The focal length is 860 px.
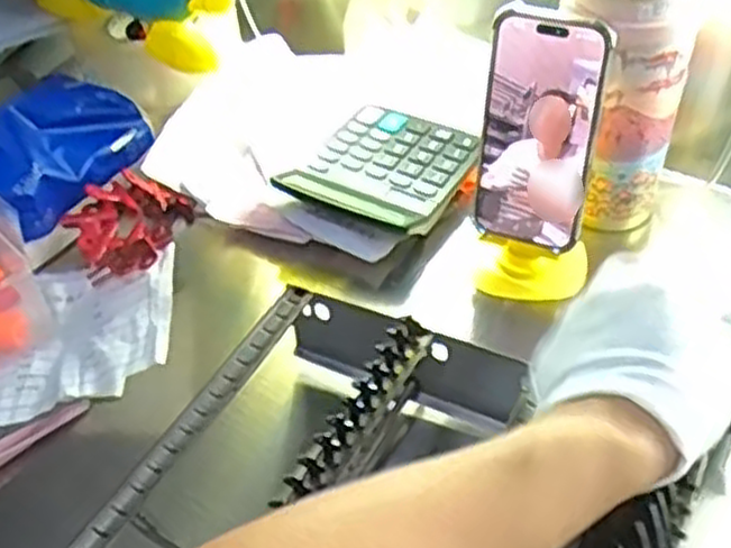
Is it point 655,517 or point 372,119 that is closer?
point 655,517

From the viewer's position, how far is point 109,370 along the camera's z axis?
519mm

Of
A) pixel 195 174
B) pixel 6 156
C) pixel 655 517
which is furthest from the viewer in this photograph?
pixel 195 174

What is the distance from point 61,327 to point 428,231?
262 millimetres

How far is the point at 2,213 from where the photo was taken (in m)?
0.61

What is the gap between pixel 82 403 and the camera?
522 mm

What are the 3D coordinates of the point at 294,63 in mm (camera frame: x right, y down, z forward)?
(-62, -187, 765)

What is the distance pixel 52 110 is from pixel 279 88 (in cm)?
19.1

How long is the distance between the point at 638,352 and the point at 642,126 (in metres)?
0.26

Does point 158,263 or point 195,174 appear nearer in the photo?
point 158,263

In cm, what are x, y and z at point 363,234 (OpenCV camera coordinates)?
(-0.2, -2.9, 62.3)

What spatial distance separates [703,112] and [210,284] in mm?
417

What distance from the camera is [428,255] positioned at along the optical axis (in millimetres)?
644

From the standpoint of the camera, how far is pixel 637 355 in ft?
1.12

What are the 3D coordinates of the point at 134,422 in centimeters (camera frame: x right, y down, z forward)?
(-14.7, 9.5, 55.5)

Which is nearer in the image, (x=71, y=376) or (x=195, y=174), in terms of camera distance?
(x=71, y=376)

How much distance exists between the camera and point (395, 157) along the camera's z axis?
66.8cm

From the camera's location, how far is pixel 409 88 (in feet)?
2.51

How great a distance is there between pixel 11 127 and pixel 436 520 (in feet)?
1.56

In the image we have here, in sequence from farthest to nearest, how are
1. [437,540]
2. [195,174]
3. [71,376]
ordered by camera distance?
1. [195,174]
2. [71,376]
3. [437,540]

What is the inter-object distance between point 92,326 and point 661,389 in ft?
1.22

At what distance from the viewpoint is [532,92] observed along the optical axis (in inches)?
20.88

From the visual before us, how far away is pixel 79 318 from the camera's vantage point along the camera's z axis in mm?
577
